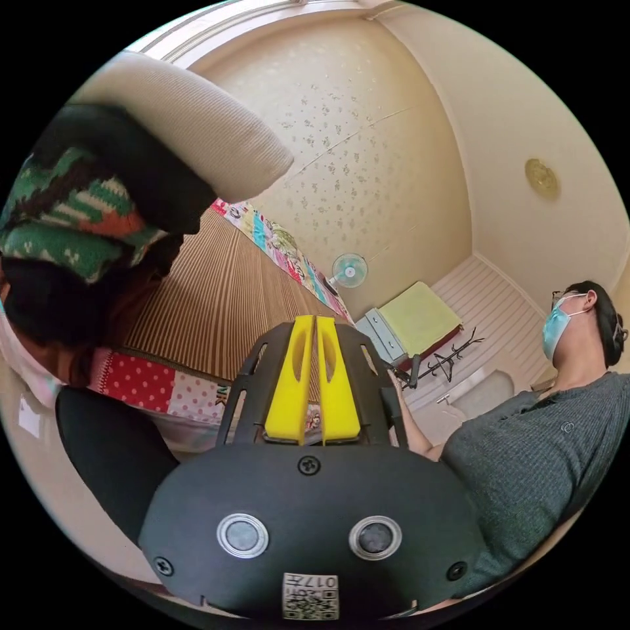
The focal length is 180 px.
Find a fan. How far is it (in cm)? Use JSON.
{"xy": [348, 270], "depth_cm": 232.4}
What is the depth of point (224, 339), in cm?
48.5
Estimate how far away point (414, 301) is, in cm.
318.4
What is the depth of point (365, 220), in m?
2.243
